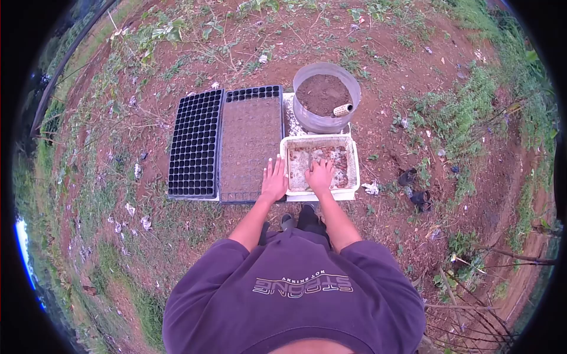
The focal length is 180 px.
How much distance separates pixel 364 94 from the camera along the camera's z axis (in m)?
1.52

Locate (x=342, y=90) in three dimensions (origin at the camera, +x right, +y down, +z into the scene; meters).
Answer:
(0.210, -0.355, 0.647)

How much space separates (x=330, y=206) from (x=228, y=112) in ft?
1.96

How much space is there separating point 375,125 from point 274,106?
115.8 cm

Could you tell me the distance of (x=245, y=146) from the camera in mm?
715

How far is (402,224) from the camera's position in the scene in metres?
1.34

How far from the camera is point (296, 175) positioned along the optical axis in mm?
729

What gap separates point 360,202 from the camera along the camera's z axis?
54.83 inches

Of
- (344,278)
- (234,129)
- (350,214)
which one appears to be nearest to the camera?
(344,278)

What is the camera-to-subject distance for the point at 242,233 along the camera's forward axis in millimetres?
410

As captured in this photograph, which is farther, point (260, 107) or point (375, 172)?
point (375, 172)

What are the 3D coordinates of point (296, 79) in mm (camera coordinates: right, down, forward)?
(21, -356, 585)

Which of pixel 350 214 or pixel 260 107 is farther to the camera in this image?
pixel 350 214

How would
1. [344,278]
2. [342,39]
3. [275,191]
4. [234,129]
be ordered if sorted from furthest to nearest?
1. [342,39]
2. [234,129]
3. [275,191]
4. [344,278]

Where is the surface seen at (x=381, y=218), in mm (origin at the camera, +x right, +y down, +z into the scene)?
(752, 334, 1350)

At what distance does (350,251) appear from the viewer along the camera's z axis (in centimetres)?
34.3

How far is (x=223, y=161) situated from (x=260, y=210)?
328 mm

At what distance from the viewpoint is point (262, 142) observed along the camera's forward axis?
2.350 feet

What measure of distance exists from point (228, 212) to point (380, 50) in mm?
2395

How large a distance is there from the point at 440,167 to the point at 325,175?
1.50 m

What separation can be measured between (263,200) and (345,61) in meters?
1.68

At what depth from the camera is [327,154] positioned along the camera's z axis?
73.2 cm

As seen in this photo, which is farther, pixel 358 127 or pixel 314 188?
pixel 358 127
